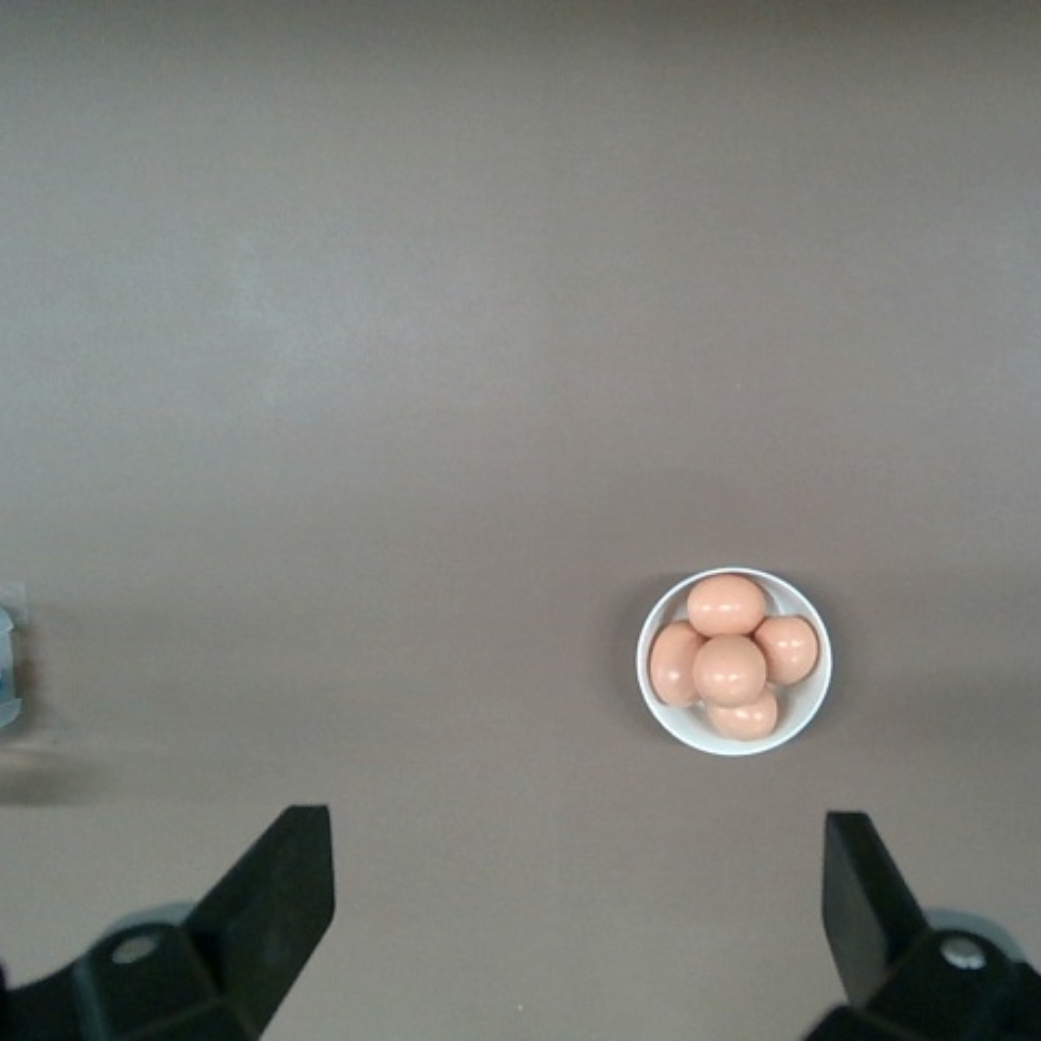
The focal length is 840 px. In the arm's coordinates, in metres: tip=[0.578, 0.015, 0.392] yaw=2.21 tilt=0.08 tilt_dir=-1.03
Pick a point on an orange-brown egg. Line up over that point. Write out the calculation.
Orange-brown egg: at (675, 645)
Going straight down, the gripper lands at: (663, 549)
Error right in the image ≈ 0.008 m
Error up in the image ≈ -0.056 m
Image right, in the arm's axes = (cos(yaw), sin(yaw)) = (cos(2.21), sin(2.21)) = (-0.597, 0.803)
Image up, in the arm's axes = (-sin(yaw), cos(yaw)) = (-0.803, -0.597)
Move = error right × image right + error up × image up = 0.008 × (-0.597, 0.803) + (-0.056) × (-0.803, -0.597) = (0.040, 0.040) m
Target = tip + move = (0.578, 0.015) + (0.040, 0.040) = (0.618, 0.055) m
Distance to move = √(0.040² + 0.040²) = 0.057 m
Already lined up (within 0.02 m)? 0.057 ≥ 0.02, so no
